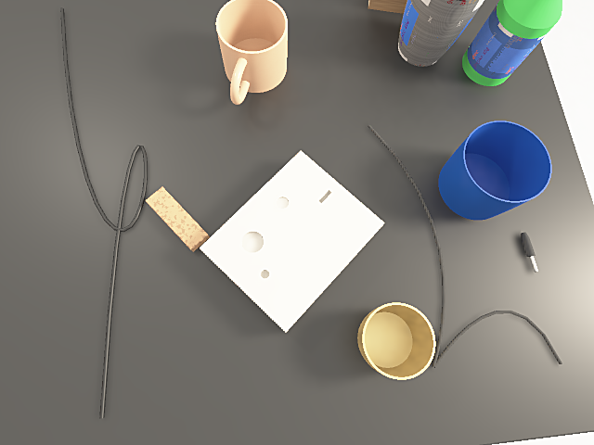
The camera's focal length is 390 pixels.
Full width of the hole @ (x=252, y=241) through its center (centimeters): 2.3
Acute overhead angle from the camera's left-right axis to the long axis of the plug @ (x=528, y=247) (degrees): 80
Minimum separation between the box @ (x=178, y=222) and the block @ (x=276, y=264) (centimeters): 1.0
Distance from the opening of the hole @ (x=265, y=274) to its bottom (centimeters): 0.5
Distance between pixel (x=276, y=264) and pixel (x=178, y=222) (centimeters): 12.0
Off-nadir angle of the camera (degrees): 16
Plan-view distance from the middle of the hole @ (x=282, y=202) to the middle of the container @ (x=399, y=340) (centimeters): 17.7
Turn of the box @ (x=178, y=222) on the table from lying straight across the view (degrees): 45
